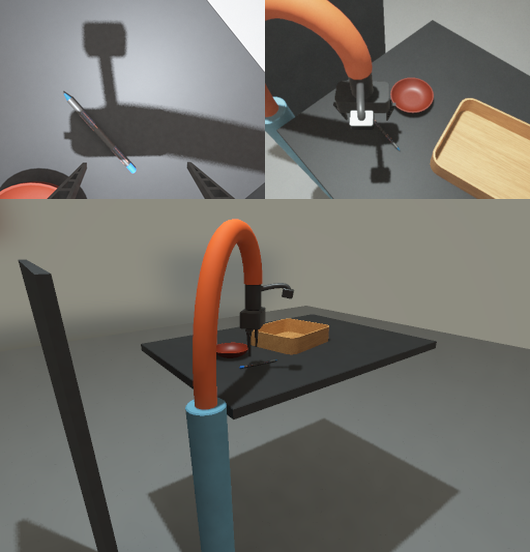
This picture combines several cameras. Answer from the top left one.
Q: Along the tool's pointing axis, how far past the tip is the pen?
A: 4.8 cm
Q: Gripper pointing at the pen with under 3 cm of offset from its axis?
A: no
